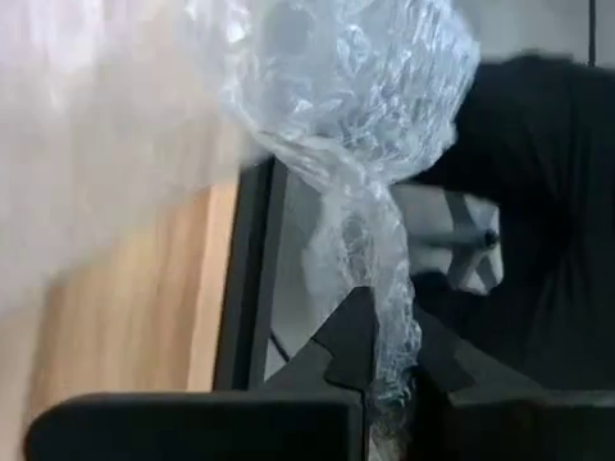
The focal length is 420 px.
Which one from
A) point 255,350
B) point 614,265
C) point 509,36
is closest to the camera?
point 255,350

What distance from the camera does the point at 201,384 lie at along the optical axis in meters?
0.145

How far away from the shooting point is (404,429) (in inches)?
2.93

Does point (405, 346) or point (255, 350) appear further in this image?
point (255, 350)

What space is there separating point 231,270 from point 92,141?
0.199 ft

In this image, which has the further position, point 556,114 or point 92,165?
point 556,114

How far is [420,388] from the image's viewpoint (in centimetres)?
6.6

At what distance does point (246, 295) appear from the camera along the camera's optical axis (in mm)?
157

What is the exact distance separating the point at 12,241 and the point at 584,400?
0.138m

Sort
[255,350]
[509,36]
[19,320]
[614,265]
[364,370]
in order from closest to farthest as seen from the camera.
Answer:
[364,370], [19,320], [255,350], [614,265], [509,36]

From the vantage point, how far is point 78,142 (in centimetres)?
13.0

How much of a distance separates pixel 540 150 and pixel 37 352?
1.552ft

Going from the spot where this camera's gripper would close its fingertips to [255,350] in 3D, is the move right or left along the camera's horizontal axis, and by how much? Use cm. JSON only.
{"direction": "left", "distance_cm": 3.8}

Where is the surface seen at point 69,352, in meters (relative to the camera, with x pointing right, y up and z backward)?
(-0.070, -0.036, -0.127)

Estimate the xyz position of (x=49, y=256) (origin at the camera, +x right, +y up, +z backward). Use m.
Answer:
(-0.074, -0.008, -0.125)

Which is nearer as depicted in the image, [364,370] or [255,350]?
[364,370]

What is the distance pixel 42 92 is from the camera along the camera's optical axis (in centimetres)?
12.6

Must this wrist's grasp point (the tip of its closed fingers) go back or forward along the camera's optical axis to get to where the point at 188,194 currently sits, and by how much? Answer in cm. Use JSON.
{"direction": "forward", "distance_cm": 3.9}

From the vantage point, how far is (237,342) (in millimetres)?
153

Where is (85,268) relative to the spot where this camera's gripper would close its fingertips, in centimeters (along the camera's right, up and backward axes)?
(-8.6, 0.9, -2.2)

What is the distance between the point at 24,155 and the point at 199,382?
88 millimetres

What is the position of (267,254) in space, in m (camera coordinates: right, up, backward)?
(-0.015, -0.009, -0.163)

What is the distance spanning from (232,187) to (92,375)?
7.5cm

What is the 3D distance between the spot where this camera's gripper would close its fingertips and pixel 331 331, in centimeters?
3.4

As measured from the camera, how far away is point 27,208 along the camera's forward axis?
4.84 inches

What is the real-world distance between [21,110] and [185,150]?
0.046m

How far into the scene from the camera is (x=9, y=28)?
0.123 metres
